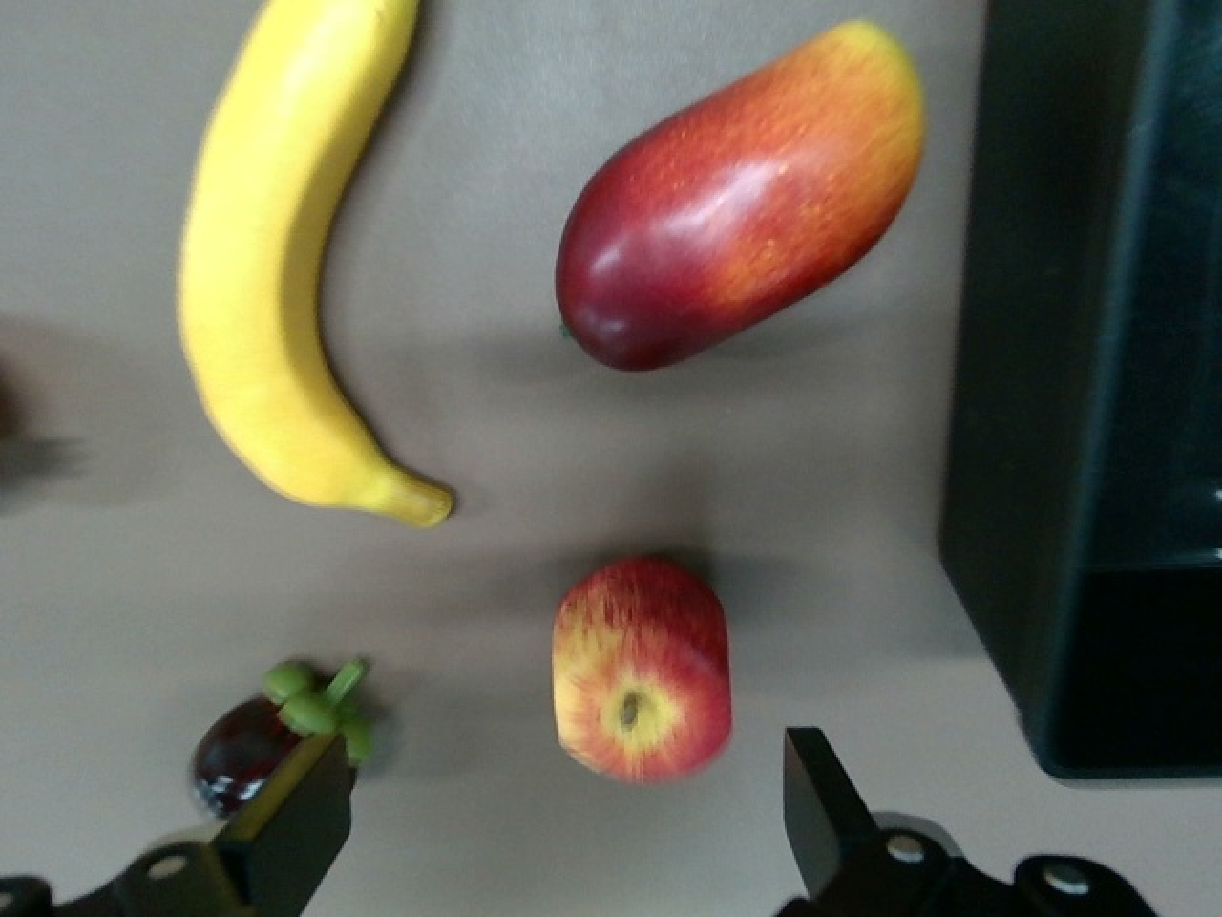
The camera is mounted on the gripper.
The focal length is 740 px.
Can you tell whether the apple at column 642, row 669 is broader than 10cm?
nope
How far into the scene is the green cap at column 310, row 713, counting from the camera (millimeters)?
roughly 289mm
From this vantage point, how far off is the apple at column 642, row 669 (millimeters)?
roughly 241mm
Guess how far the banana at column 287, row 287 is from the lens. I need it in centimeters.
roughly 23.5cm
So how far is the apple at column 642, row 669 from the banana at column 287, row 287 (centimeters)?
roughly 16.7cm
